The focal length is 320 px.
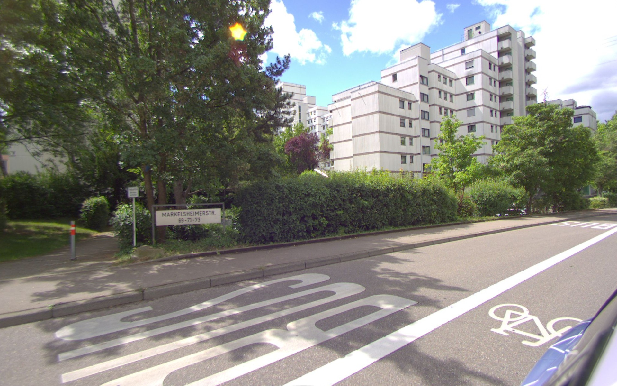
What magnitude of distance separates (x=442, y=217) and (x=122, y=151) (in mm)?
12680

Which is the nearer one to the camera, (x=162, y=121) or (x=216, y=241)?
(x=216, y=241)

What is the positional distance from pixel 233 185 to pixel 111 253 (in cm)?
421

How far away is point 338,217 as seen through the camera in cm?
1014

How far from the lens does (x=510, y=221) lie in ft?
51.7

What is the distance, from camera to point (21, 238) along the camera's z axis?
1479cm

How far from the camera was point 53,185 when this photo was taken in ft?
72.9

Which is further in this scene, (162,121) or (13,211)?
(13,211)

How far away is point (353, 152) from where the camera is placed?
161ft

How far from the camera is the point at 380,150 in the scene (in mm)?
45339

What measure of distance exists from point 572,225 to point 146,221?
734 inches

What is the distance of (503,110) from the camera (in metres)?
61.6

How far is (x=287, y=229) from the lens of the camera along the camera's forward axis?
8.79 m

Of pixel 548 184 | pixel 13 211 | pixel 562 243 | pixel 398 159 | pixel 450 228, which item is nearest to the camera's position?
pixel 562 243

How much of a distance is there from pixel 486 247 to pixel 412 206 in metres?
3.82

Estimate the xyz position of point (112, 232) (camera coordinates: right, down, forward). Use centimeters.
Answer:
(-479, 103, 797)

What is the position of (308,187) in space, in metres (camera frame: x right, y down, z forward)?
(0.12, -0.06, 9.28)

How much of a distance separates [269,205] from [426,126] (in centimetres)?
4894

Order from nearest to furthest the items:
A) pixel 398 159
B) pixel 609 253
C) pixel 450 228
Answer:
pixel 609 253
pixel 450 228
pixel 398 159

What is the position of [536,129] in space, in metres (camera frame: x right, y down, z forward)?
(15.64, -3.87, 21.49)

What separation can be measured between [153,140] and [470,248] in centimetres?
833

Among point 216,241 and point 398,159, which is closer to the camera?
point 216,241

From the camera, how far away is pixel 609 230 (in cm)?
1334
